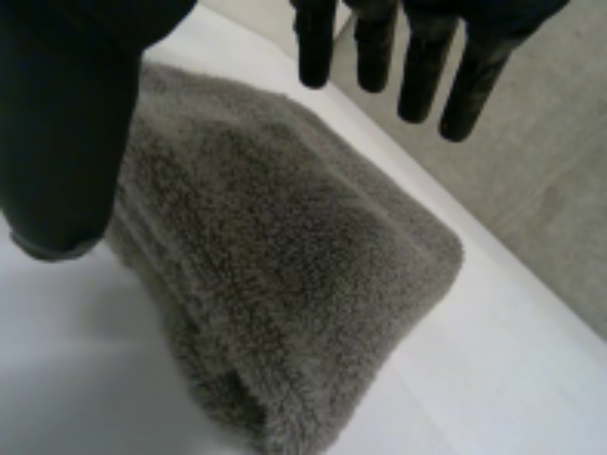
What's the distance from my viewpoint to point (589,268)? Point (589,268) sits about 58.4 cm away.
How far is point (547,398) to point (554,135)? That's roughly 49.2 cm.
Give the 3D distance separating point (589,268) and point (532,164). About 19.1 cm apart.
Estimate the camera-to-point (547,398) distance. 28.9 cm or so.
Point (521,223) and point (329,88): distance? roughly 47.9 cm
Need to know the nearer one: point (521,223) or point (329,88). It looks like point (521,223) is nearer.
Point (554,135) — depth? I'd say 61.6 cm.
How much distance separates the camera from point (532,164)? Roughly 63.8 cm from the viewpoint.
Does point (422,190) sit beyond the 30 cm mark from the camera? Yep.
